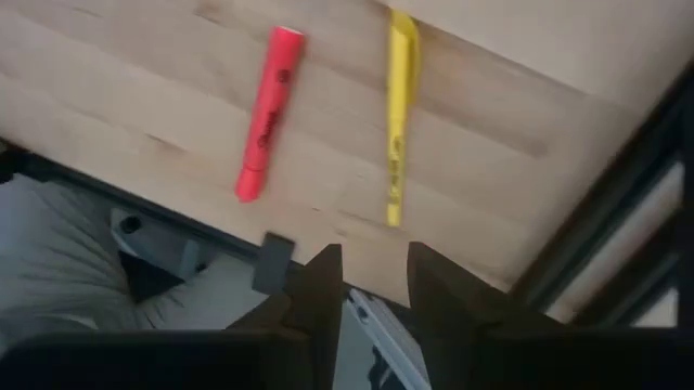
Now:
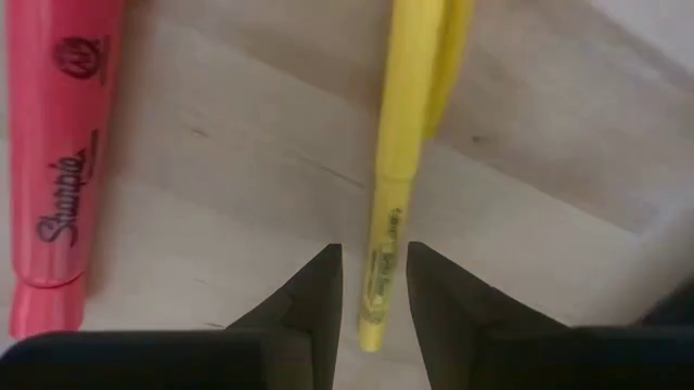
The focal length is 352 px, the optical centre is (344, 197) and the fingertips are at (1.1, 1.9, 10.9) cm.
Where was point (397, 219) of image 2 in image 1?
[398, 142]
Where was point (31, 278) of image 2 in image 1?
[250, 166]
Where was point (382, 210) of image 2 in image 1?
[390, 138]
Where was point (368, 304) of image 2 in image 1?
[389, 192]
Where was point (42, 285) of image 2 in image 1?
[254, 169]
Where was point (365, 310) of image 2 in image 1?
[388, 196]
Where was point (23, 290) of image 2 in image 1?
[244, 173]
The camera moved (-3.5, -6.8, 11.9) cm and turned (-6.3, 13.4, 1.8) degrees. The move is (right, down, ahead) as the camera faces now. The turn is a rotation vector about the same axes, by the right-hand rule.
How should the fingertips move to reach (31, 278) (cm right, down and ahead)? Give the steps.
In image 1: (250, 166)
Lens distortion: small
Without the rotation = (250, 166) rotated by (6.3, -13.4, -1.8) degrees = (150, 126)
Shift in y = 126 - 278 = -152 px
Pixels from centre = 126 - 197 = -71 px
Depth = (focal length * move down - pixels from centre * move ahead) / shift = (352 * (-6.8) - (-71) * 11.9) / (-152) = (-2393.6 - (-844.9)) / (-152) = -1548.7 / (-152) = 10.2 cm
Right of the camera = (x - centre x) * depth / focal length = (31 - 344) * 10.2 / 352 = -9.1 cm
Down from the camera = (y - centre y) * depth / focal length = (278 - 197) * 10.2 / 352 = 2.3 cm
Offset = (right, down, depth) - fingertips = (-9.1, 2.3, 10.2) - (1.1, 1.9, 10.9) = (-10.2, 0.4, -0.7) cm
If I closed now, would that point be between the fingertips? no
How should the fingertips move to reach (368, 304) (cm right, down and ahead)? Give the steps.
In image 1: (389, 192)
Lens distortion: small
Without the rotation = (389, 192) rotated by (6.3, -13.4, -1.8) degrees = (305, 153)
Shift in y = 153 - 304 = -151 px
Pixels from centre = 153 - 197 = -44 px
Depth = (focal length * move down - pixels from centre * move ahead) / shift = (352 * (-6.8) - (-44) * 11.9) / (-151) = (-2393.6 - (-523.6)) / (-151) = -1870 / (-151) = 12.4 cm
Right of the camera = (x - centre x) * depth / focal length = (368 - 344) * 12.4 / 352 = 0.8 cm
Down from the camera = (y - centre y) * depth / focal length = (304 - 197) * 12.4 / 352 = 3.8 cm
Offset = (right, down, depth) - fingertips = (0.8, 3.8, 12.4) - (1.1, 1.9, 10.9) = (-0.3, 1.9, 1.5) cm
If I closed now, would that point be between the fingertips? no
